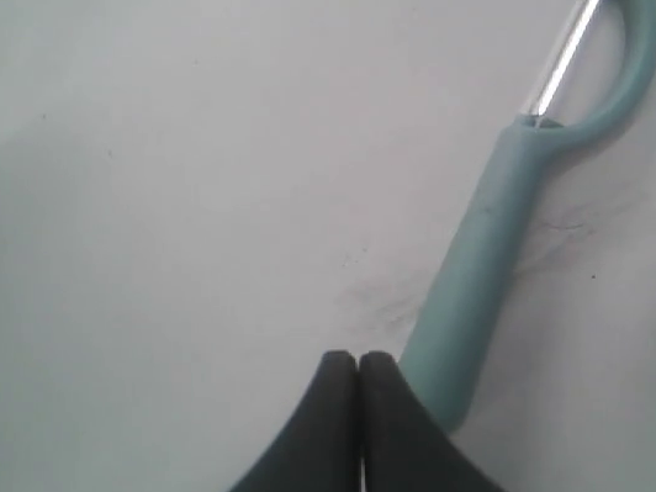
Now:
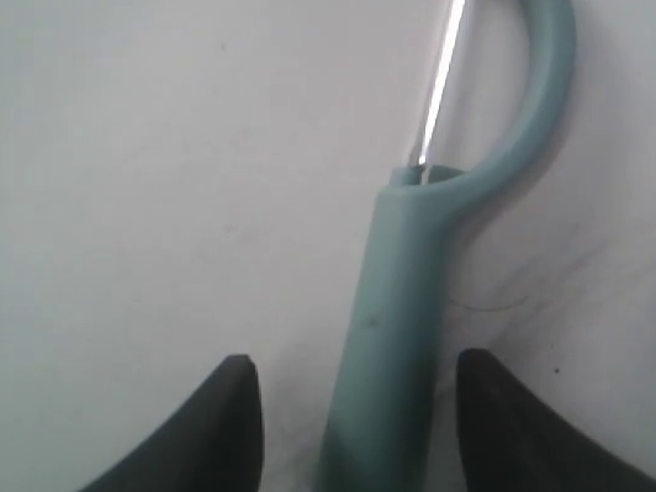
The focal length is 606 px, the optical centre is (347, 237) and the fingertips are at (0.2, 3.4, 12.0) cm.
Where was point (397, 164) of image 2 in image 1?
[519, 112]
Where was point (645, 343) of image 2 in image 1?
out of view
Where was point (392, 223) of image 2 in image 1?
[515, 148]
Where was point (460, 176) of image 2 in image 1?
[562, 128]
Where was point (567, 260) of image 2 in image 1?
[619, 204]
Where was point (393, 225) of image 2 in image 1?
[515, 149]
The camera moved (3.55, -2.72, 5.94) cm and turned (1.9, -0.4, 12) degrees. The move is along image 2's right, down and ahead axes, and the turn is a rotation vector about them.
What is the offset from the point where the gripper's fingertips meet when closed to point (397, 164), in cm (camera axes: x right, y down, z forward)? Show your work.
Match in image 1: (519, 112)
Lens distortion: small
Without the rotation = (519, 112) rotated by (-1.9, 0.4, -12) degrees = (495, 99)
Disparity in x = 495 - 397 = 98 px
Pixels from centre = 495 - 347 = 148 px
Depth = (focal length × move right - pixels from centre × move ahead) / disparity = (606 × 3.55 - 148 × 5.94) / 98 = (2151.3 - 879.12) / 98 = 1272.18 / 98 = 13.0 cm
Right of the camera = (x - centre x) × depth / focal length = (397 - 347) × 13.0 / 606 = 1.1 cm
Down from the camera = (y - centre y) × depth / focal length = (164 - 237) × 13.0 / 606 = -1.6 cm
From the fingertips = (right, down, depth) - fingertips = (1.1, -1.6, 13.0) - (0.2, 3.4, 12.0) = (0.9, -5.0, 1.0) cm
Between the fingers? no
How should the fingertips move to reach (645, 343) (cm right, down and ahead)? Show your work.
Match in image 1: out of view, so can't triangulate
Depth by eye ≈ 13.5 cm
Right of the camera = (x - centre x) × depth / focal length = (645 - 347) × 13.5 / 606 = 6.6 cm
Down from the camera = (y - centre y) × depth / focal length = (343 - 237) × 13.5 / 606 = 2.4 cm
From the fingertips = (right, down, depth) - fingertips = (6.6, 2.4, 13.5) - (0.2, 3.4, 12.0) = (6.4, -1.0, 1.5) cm
Between the fingers? no
